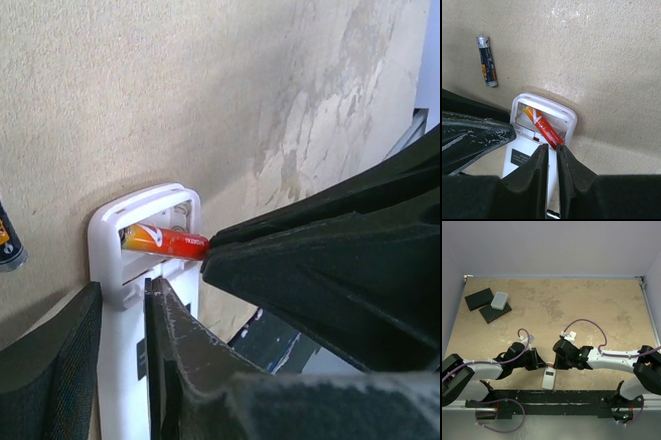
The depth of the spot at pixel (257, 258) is 15.7cm.
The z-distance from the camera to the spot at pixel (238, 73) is 21.5cm.
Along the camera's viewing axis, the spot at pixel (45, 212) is 13.1cm out.
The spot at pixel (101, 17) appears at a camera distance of 13.5cm.
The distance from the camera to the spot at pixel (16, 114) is 11.5cm.
